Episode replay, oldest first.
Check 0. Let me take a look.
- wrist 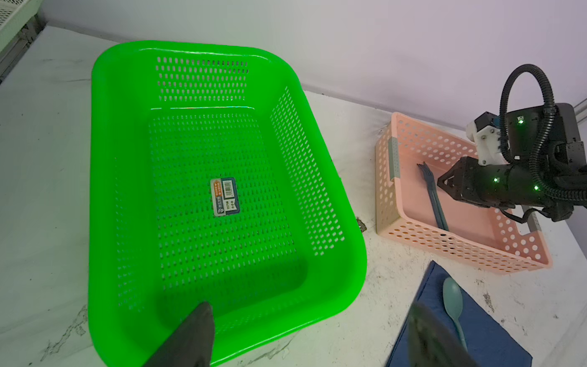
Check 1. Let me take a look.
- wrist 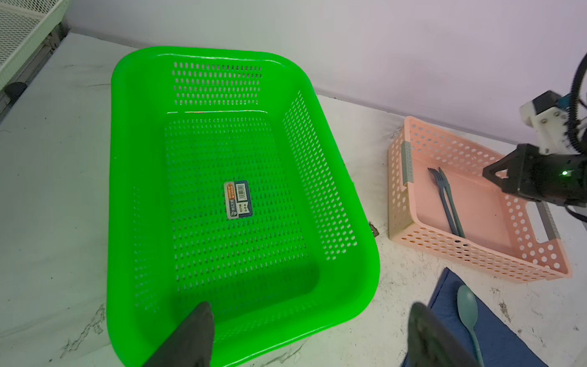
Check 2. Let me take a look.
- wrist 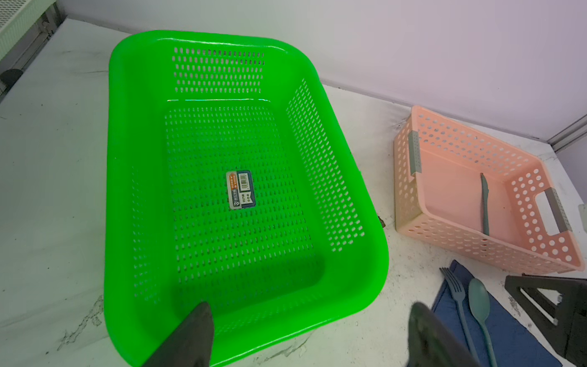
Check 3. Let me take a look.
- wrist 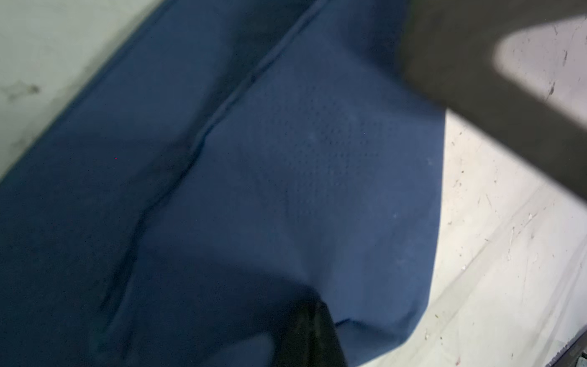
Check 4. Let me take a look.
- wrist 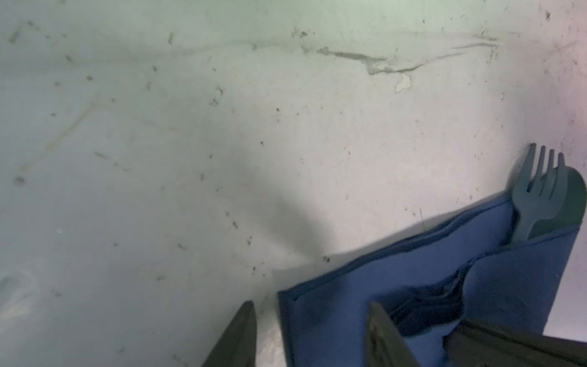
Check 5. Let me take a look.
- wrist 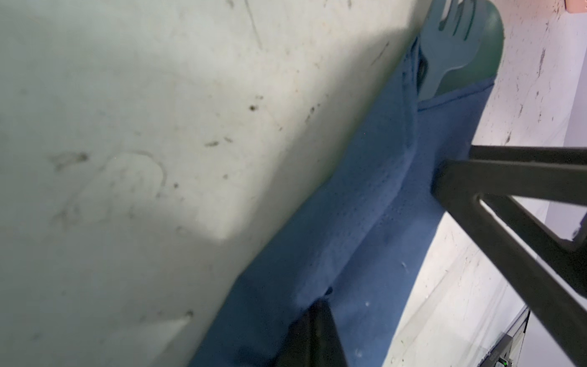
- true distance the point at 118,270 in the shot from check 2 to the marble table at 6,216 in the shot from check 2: 0.186 metres
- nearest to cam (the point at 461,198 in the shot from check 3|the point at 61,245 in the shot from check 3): the point at 61,245 in the shot from check 3
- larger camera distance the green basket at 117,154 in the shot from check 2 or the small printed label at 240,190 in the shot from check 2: the small printed label
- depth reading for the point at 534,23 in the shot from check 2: 0.473 metres
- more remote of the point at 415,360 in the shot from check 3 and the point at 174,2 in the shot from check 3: the point at 415,360 in the shot from check 3
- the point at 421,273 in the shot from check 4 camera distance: 0.132 metres
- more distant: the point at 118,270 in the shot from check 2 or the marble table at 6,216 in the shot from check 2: the marble table at 6,216 in the shot from check 2
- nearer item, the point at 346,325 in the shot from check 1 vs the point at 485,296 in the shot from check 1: the point at 346,325 in the shot from check 1
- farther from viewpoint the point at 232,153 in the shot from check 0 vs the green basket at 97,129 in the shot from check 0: the point at 232,153 in the shot from check 0
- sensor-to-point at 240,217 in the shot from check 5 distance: 0.079 metres
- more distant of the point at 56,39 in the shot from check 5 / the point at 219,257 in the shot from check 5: the point at 219,257 in the shot from check 5
